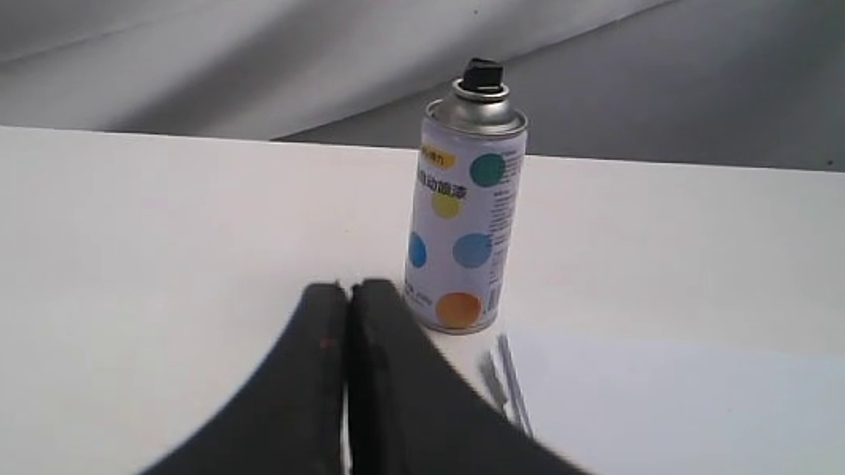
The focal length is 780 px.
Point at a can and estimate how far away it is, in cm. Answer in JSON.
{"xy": [473, 148], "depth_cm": 42.0}
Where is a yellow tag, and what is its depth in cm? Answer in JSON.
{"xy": [445, 160], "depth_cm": 42.8}
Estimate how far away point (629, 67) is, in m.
1.00
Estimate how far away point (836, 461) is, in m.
0.39
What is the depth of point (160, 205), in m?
0.60
